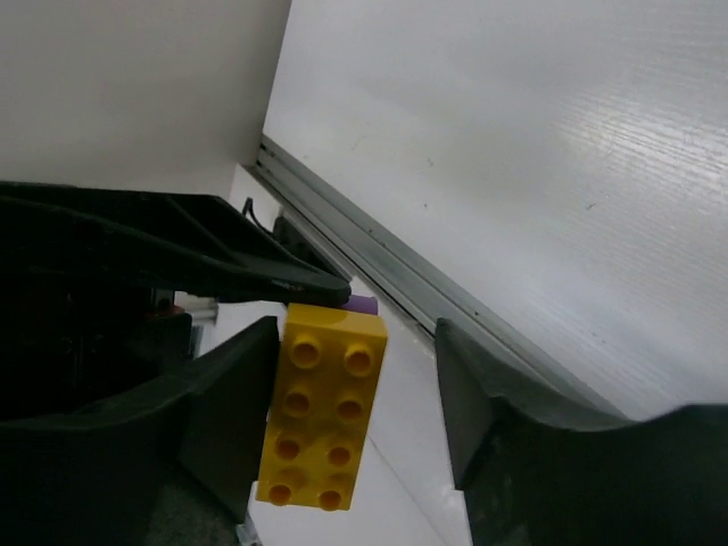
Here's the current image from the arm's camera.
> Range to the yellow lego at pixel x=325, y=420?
The z-distance from the camera to the yellow lego at pixel x=325, y=420 is 13.6 cm.
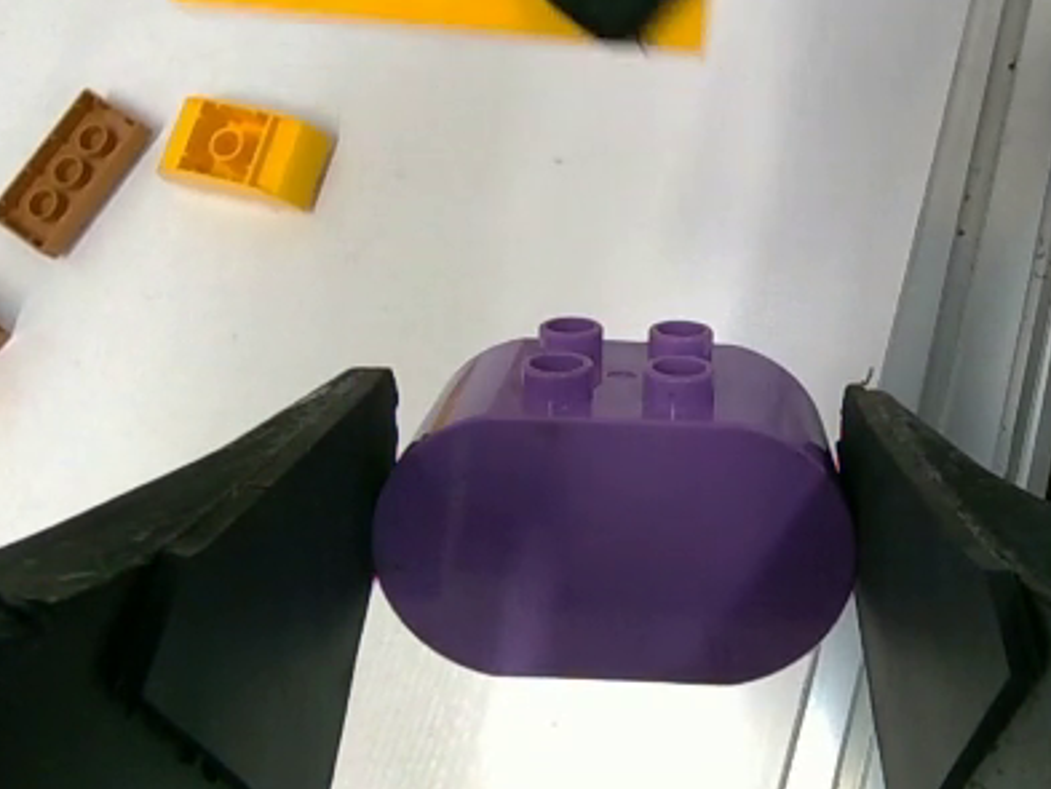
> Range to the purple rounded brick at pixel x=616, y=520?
The z-distance from the camera to the purple rounded brick at pixel x=616, y=520 is 13.6 cm.
